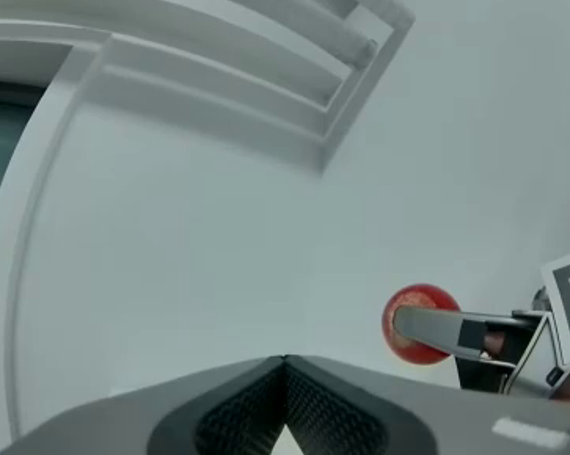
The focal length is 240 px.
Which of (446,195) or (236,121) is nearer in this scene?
(446,195)

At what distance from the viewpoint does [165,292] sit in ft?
2.005

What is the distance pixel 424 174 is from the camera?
56.2 centimetres

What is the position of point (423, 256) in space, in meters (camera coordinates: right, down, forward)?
(0.334, 0.067, 0.519)

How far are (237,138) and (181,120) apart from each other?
0.203 m

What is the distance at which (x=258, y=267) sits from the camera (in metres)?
0.753

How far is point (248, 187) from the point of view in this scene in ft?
2.612

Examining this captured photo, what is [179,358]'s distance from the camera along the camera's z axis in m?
0.586

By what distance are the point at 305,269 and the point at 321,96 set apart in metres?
0.815

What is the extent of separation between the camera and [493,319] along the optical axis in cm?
11.2

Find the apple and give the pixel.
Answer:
(409,297)

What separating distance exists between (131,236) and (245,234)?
343 millimetres

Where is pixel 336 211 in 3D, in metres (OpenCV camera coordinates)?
(0.189, -0.062, 0.855)

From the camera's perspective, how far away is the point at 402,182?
62.0 centimetres

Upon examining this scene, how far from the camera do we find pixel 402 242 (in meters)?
0.580

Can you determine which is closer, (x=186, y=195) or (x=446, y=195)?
(x=446, y=195)

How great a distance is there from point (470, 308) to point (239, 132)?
855 millimetres

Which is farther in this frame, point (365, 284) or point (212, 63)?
point (212, 63)
